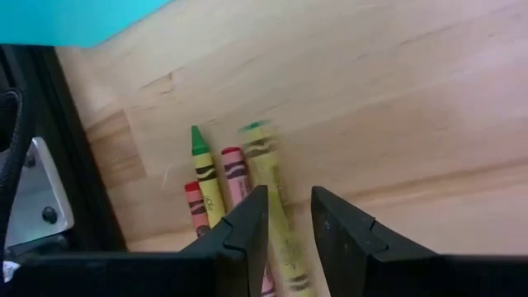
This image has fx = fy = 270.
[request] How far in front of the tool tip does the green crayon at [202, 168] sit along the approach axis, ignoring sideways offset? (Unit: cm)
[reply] Roughly 1.6 cm ahead of the tips.
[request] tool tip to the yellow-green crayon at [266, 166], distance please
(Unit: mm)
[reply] 17 mm away.
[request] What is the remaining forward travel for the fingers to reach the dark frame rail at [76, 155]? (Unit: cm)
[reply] Roughly 3.6 cm.
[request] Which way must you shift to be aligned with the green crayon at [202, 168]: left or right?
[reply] For the green crayon at [202, 168], it's left.
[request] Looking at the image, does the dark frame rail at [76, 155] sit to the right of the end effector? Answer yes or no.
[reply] No.
